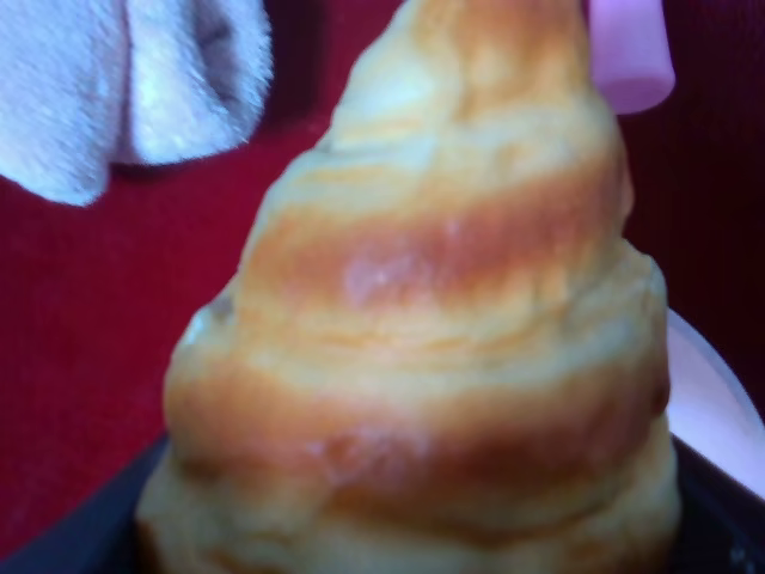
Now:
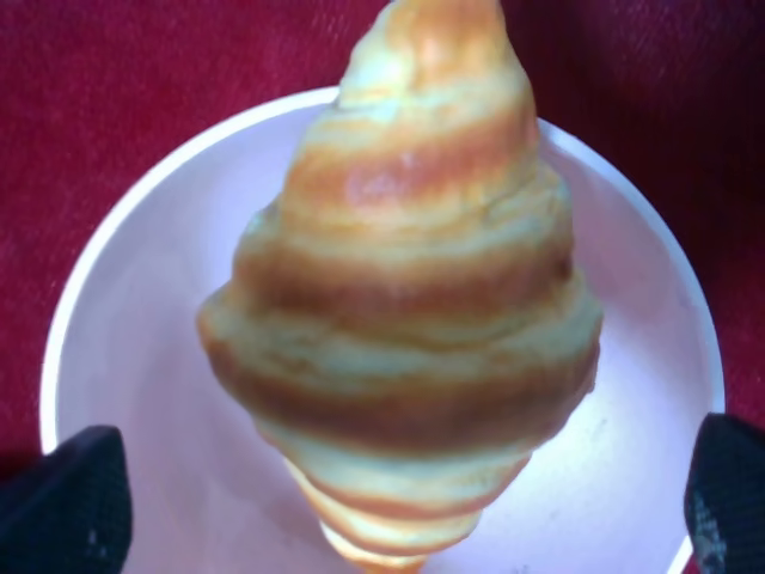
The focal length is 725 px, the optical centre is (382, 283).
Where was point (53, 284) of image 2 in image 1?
hidden
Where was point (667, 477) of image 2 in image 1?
out of view
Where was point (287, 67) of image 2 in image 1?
hidden
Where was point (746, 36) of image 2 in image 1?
out of view
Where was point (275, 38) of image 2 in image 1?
hidden
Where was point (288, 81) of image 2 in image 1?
hidden
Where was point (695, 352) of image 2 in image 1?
out of view
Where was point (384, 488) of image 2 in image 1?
out of view
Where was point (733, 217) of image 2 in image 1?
out of view
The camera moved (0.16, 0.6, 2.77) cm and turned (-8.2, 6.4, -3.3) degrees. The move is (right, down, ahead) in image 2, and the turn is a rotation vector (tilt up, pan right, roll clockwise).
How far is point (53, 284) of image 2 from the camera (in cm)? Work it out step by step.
Match in image 1: hidden, so can't triangulate
Estimated depth ≈ 22.7 cm
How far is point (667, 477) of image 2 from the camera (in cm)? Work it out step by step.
Match in image 1: out of view, so can't triangulate
Estimated depth ≈ 17.5 cm
